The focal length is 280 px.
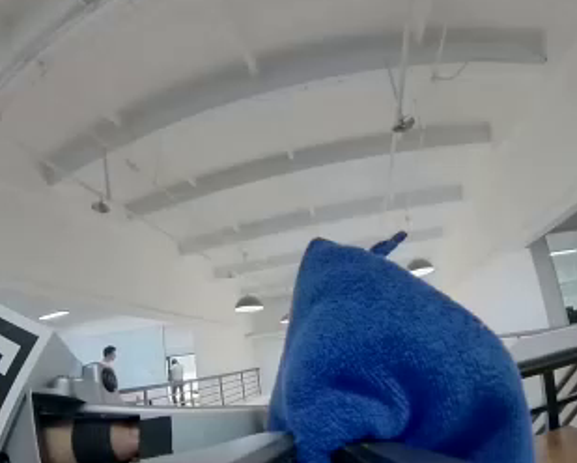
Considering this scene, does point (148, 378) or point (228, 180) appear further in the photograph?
point (148, 378)

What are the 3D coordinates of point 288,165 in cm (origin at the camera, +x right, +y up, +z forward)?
(-0.6, 92.2, 398.8)

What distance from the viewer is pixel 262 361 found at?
27.119 feet

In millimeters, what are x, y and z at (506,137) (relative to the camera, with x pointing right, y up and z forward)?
(2823, 1406, 3149)

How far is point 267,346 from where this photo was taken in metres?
8.434

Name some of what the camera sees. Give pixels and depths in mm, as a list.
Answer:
- cloth (389, 366): 85 mm

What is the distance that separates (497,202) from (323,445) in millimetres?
4762

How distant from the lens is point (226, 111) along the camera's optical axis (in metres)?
2.875

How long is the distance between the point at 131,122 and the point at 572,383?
527.1 cm

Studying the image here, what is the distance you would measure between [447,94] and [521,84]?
2.906 ft

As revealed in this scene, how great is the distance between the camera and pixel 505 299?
3.762 meters

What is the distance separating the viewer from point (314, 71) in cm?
255.9

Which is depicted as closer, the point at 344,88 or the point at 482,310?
the point at 344,88

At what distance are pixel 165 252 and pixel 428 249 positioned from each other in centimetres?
589.0

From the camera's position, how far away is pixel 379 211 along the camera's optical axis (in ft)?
16.287

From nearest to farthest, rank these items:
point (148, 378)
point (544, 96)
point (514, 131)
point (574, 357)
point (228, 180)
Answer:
point (574, 357)
point (544, 96)
point (514, 131)
point (228, 180)
point (148, 378)

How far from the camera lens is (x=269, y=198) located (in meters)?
4.752

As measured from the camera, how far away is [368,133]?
3.614 meters
